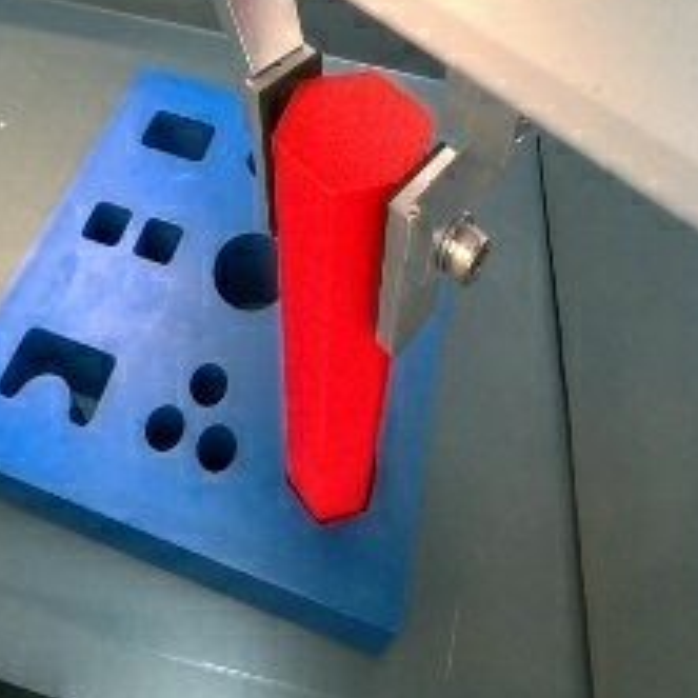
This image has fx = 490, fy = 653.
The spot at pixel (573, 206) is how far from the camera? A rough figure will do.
It's 36 centimetres away.
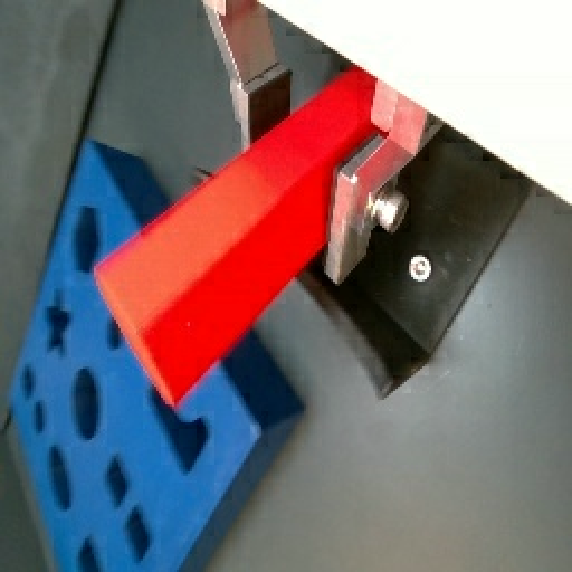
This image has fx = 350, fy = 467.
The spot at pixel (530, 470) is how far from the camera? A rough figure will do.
It's 16 centimetres away.
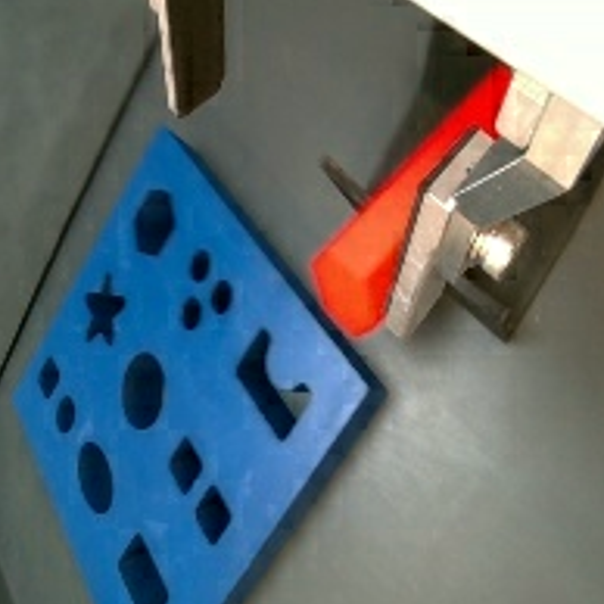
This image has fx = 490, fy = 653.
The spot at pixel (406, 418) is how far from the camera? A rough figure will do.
It's 33 centimetres away.
